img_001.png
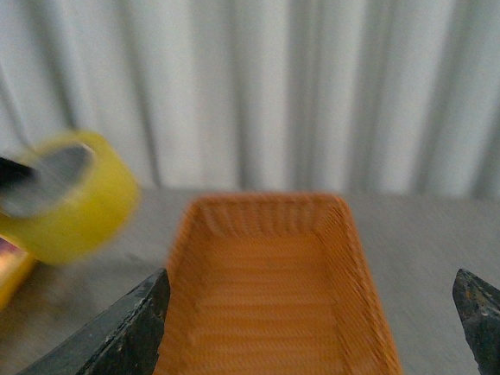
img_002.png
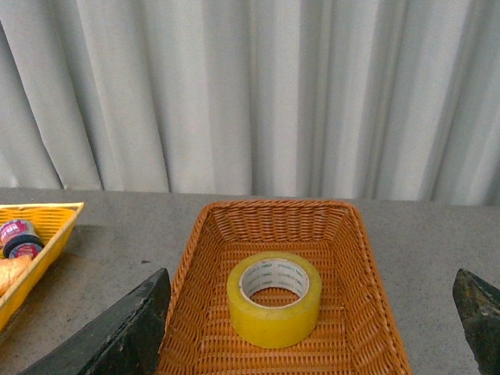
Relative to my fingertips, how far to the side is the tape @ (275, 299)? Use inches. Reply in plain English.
For the tape @ (275, 299): 0.4 inches left.
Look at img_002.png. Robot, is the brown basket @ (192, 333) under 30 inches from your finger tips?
yes
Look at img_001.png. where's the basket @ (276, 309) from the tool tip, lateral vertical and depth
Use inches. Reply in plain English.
It needs 0.3 inches left, 9.3 inches down and 8.0 inches forward.
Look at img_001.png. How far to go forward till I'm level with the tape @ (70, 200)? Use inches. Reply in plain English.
I'd say 5.7 inches.
